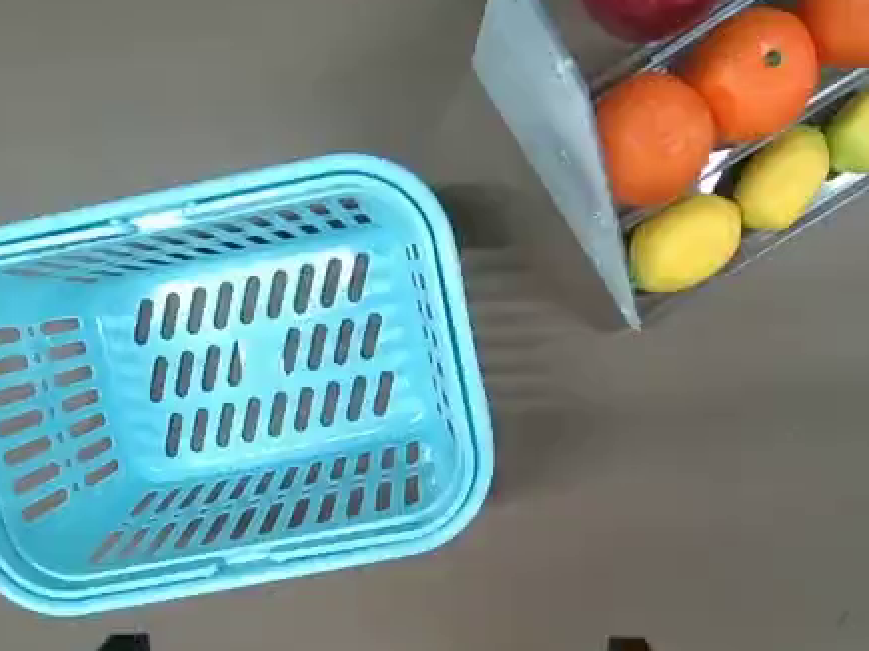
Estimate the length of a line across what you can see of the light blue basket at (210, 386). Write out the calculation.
True size ≈ 23.1 cm
Edge pixels: (158, 193), (237, 586)
Apparent size = √((237 - 158)² + (586 - 193)²) = 401 px
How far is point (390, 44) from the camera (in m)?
0.58
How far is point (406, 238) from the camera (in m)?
0.54
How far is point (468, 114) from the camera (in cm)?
58.7
